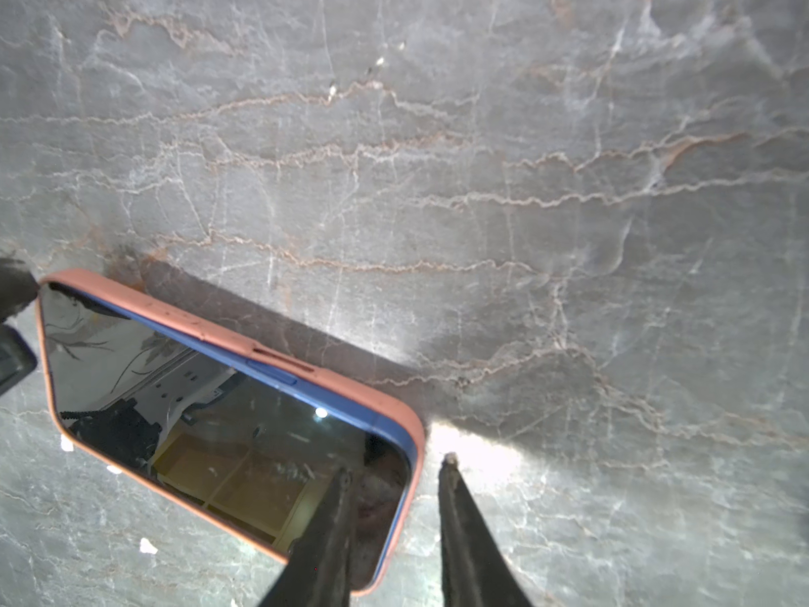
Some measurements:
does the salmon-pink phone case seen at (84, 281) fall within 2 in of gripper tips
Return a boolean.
false
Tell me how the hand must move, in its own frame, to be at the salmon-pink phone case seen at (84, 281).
left: 4.3 in, up: 1.4 in, forward: 2.0 in
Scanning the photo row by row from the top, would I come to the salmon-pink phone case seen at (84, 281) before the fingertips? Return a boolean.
true
